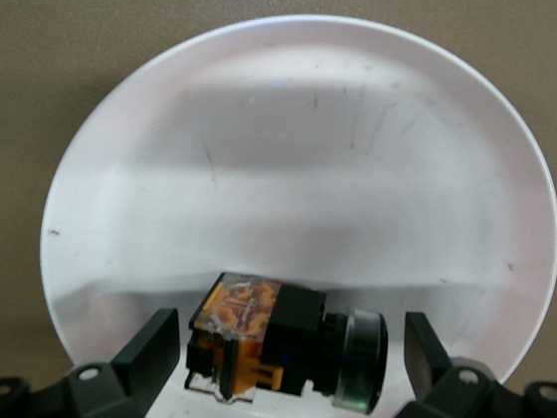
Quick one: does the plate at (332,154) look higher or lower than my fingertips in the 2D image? higher
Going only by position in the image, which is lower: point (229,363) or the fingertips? point (229,363)
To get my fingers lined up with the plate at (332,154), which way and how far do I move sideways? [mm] right by 15 mm
